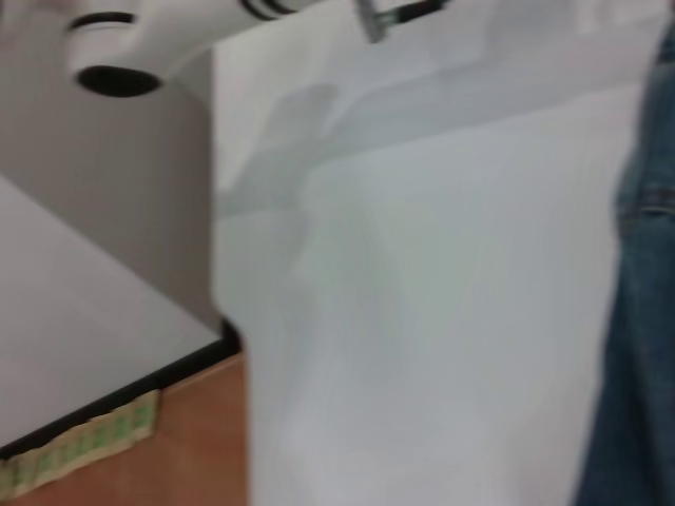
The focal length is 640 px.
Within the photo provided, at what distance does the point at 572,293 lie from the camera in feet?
0.942

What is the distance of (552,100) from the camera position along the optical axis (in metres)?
0.346

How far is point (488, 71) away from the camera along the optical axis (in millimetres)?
386

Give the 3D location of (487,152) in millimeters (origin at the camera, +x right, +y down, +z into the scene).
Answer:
(78, -56, 349)

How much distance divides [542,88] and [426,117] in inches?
2.77

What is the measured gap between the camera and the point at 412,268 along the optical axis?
340 mm

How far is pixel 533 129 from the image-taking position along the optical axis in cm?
34.2

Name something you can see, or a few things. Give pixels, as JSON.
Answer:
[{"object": "shorts", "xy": [645, 316]}]

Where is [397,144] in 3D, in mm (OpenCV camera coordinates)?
(32, -68, 395)

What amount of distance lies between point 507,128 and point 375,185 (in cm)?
8.3

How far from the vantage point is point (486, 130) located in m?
0.358

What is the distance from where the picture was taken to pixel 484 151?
350 millimetres

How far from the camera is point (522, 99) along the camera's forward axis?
0.358 metres
